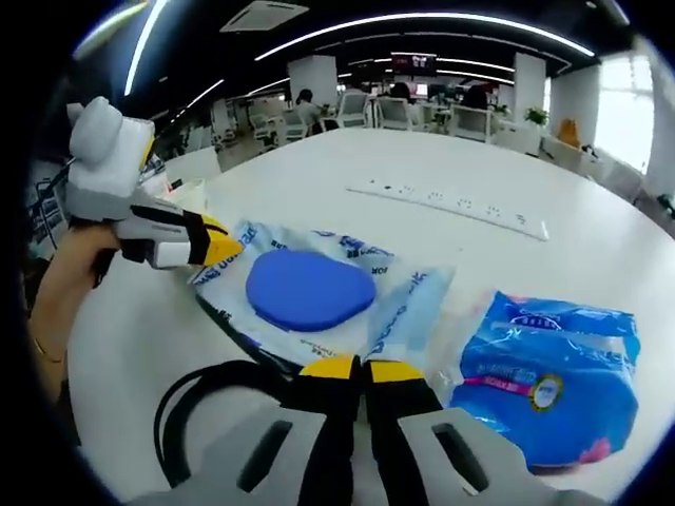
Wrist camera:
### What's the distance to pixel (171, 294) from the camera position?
18.4 centimetres

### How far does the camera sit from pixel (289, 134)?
300.3 centimetres

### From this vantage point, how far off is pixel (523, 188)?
33.0 centimetres

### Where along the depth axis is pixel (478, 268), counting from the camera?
18.6 centimetres

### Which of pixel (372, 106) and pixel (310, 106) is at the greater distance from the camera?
pixel (310, 106)

